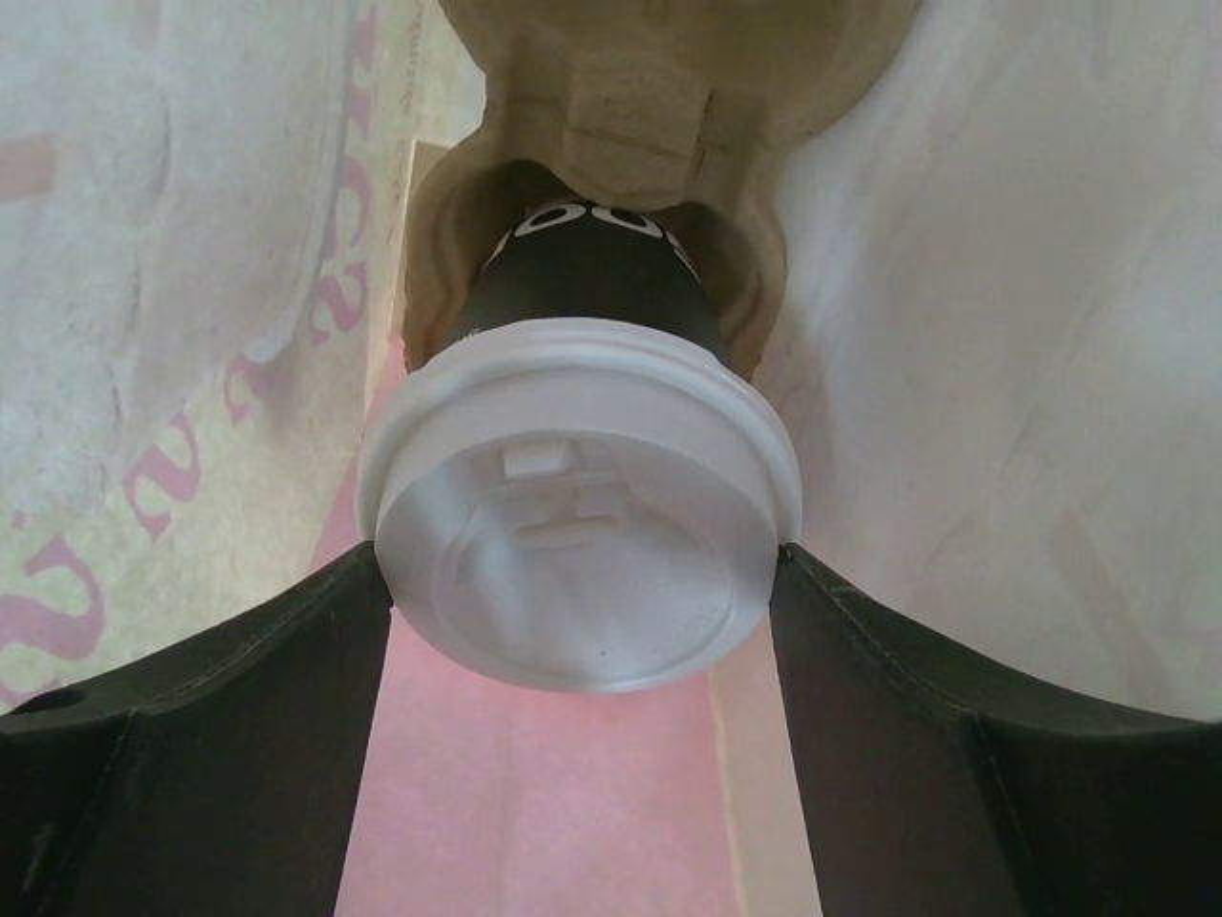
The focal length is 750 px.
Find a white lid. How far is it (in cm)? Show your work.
Location: (579, 491)
Edges: (359, 505), (799, 505)
Span in pixels = 799 - 359 = 440 px
True span ≈ 8.3 cm
Depth = focal length · true span / span in pixels = 750 · 8.3 / 440 = 14.1 cm
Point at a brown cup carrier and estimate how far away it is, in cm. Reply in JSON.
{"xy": [659, 106], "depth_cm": 19.3}
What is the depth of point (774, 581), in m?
0.145
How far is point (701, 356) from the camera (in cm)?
13.2
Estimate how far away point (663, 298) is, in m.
0.171
